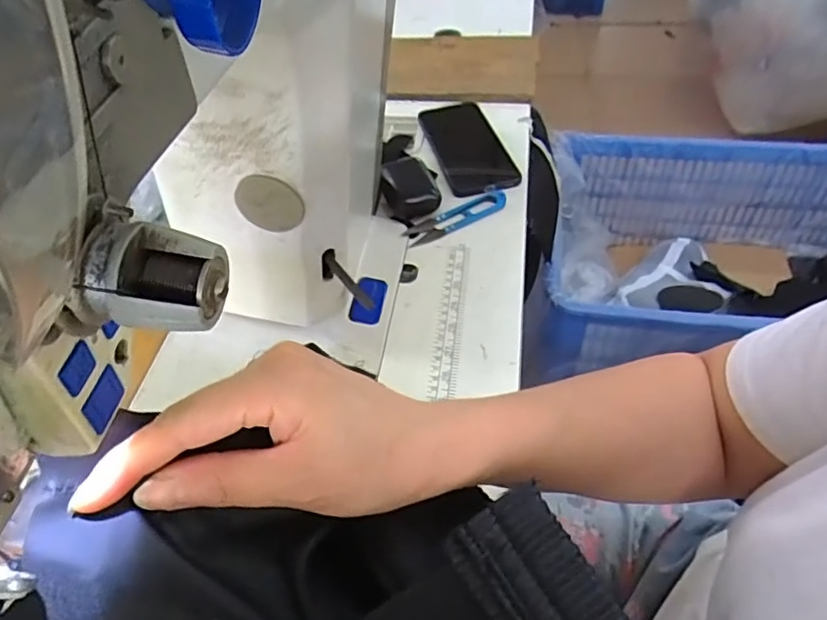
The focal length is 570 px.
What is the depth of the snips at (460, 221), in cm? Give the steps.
Edge pixels: (409, 239), (506, 195)
True span across the line of sight ≈ 11.1 cm
Span in pixels = √((506 - 409)² + (239 - 195)²) = 107 px
Depth = focal length · true span / span in pixels = 570 · 11.1 / 107 = 59.1 cm
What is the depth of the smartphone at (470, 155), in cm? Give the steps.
Edge pixels: (448, 105), (489, 190)
True span across the line of sight ≈ 11.2 cm
Span in pixels = √((489 - 448)² + (190 - 105)²) = 94 px
Depth = focal length · true span / span in pixels = 570 · 11.2 / 94 = 67.9 cm
